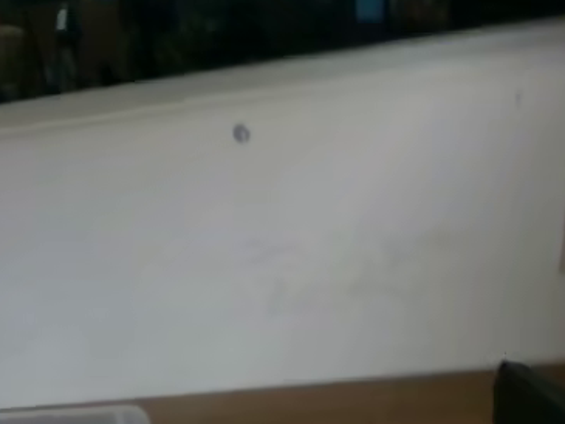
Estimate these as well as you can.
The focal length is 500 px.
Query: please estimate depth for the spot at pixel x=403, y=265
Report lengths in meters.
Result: 0.592 metres
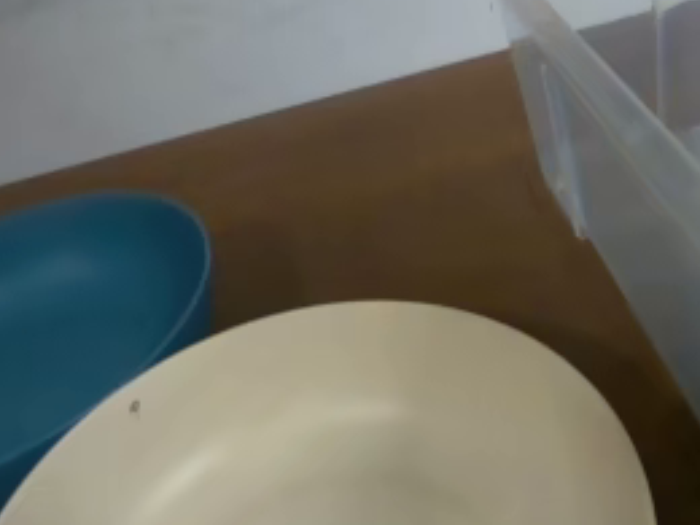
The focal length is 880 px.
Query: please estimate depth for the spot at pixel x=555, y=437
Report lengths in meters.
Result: 0.278 metres
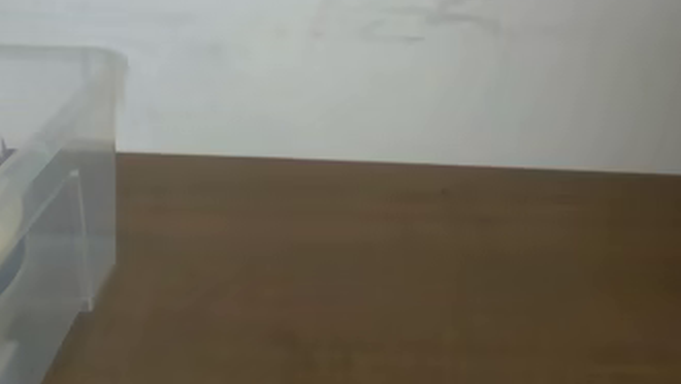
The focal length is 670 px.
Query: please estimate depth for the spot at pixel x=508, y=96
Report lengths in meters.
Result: 0.607 metres
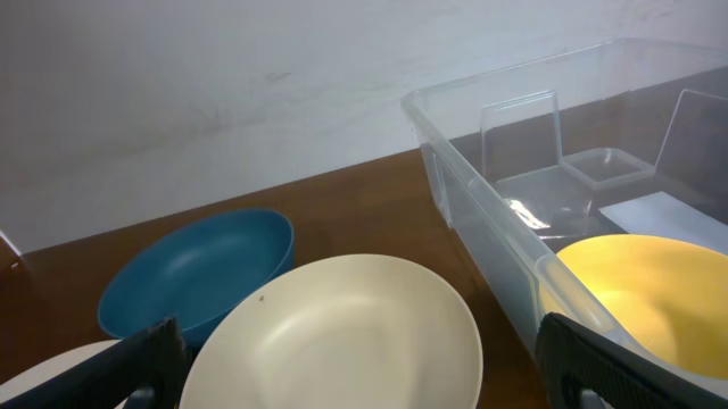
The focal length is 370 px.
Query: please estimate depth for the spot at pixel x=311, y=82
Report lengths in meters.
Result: 0.552 metres
